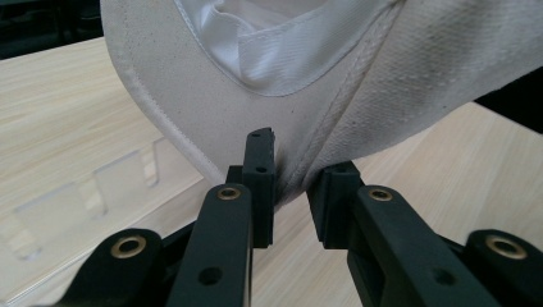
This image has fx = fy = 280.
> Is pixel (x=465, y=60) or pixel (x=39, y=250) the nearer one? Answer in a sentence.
The closer one is pixel (x=465, y=60).
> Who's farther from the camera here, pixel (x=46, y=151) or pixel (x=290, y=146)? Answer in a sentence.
Pixel (x=46, y=151) is further away.
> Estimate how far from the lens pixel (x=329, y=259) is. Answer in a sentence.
I'd say 215 millimeters.
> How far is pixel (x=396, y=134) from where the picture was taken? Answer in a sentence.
I'd say 84 millimeters.
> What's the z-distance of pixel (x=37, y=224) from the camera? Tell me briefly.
Close to 153 millimeters.
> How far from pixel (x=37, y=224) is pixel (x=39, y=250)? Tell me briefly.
~21 millimeters
